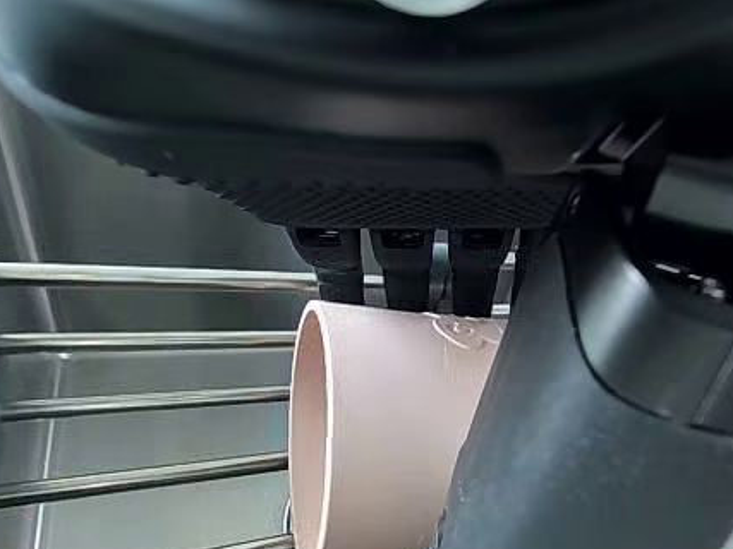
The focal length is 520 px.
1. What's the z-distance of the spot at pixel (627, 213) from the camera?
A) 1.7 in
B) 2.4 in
B) 2.4 in
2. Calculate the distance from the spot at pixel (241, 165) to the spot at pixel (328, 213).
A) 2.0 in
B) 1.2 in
B) 1.2 in
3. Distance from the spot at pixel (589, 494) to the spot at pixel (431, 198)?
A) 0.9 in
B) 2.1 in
B) 2.1 in
